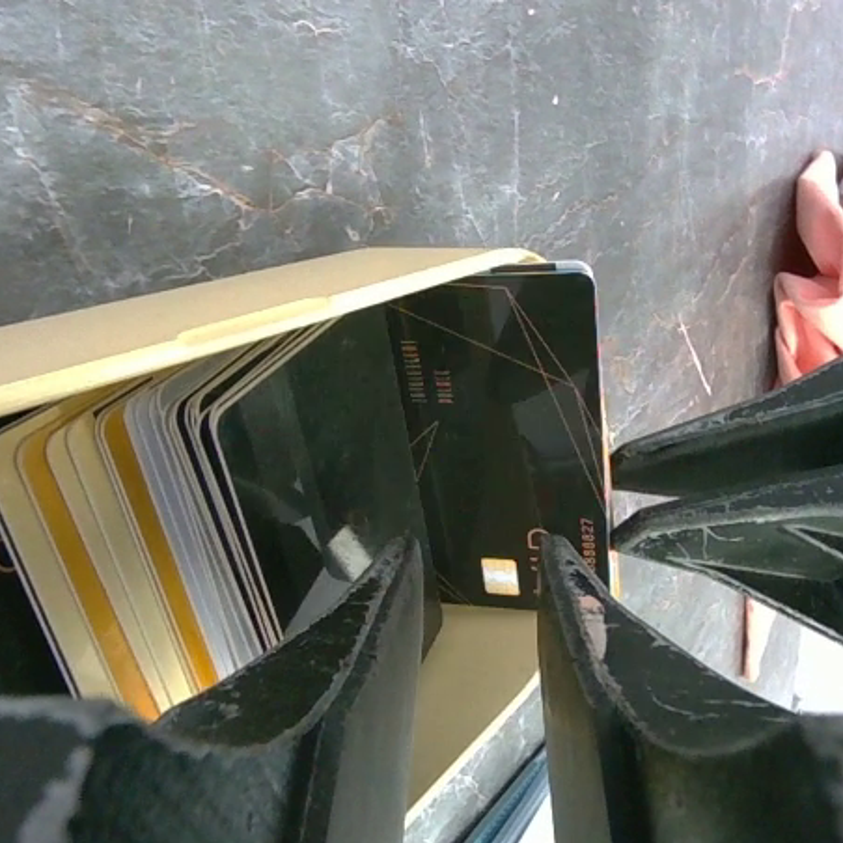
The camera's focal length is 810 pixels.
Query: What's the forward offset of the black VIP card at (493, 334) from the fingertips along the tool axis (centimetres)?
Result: 4.6
